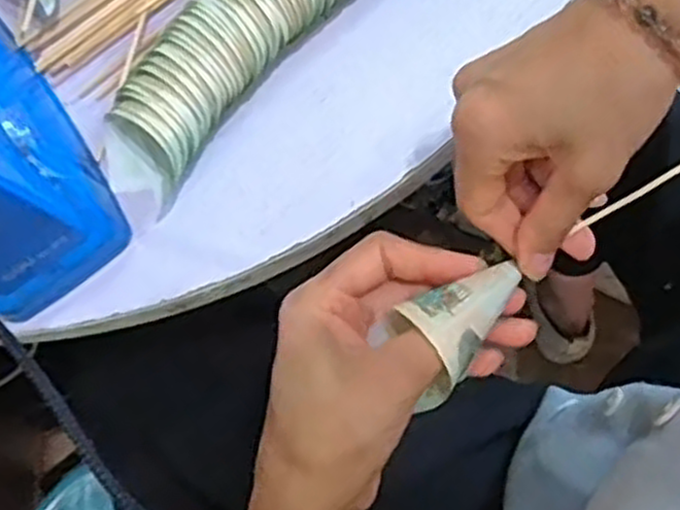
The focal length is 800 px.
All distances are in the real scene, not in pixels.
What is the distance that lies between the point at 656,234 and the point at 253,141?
0.334 metres

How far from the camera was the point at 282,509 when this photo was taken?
306 mm

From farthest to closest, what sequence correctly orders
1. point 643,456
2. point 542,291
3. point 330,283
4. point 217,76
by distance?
point 542,291
point 217,76
point 330,283
point 643,456

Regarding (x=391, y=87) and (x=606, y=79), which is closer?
(x=606, y=79)

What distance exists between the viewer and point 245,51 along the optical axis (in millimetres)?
381

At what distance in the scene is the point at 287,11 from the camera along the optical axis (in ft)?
1.256

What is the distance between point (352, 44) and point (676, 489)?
25.8cm

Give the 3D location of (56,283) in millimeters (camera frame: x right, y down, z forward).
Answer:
(-126, 12, 387)

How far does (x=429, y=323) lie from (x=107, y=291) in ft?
0.537

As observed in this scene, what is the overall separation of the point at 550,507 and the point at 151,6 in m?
0.343

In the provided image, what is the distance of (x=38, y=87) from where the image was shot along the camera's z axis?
41.8cm

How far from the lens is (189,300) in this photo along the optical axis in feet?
1.300

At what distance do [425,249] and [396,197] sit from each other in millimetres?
70

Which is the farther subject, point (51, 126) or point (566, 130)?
point (51, 126)

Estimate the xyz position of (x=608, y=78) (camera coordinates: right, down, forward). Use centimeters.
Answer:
(9.2, -6.1, 26.4)

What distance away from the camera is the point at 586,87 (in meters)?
0.268

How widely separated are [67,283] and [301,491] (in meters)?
0.159

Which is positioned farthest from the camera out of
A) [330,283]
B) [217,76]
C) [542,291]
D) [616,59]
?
[542,291]

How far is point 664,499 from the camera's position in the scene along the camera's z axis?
0.262 m

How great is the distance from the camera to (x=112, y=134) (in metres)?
0.400

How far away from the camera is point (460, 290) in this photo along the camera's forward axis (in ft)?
1.063

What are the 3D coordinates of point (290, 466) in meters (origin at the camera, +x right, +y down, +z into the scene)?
(-0.017, 0.076, 0.302)

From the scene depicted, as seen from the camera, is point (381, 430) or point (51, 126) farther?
point (51, 126)
